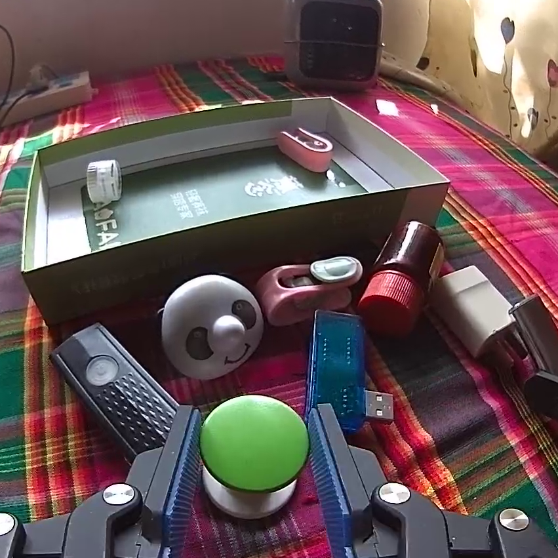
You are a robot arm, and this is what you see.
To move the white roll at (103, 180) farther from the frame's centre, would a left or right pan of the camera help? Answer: Right
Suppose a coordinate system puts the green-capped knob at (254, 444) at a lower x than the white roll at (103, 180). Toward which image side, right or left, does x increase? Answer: Left
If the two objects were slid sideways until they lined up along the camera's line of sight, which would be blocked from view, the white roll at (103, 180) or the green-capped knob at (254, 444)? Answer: The white roll
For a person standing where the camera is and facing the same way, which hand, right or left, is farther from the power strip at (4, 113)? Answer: Right
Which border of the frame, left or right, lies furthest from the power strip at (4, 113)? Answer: Right
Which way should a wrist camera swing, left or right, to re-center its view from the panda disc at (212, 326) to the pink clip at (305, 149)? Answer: Right
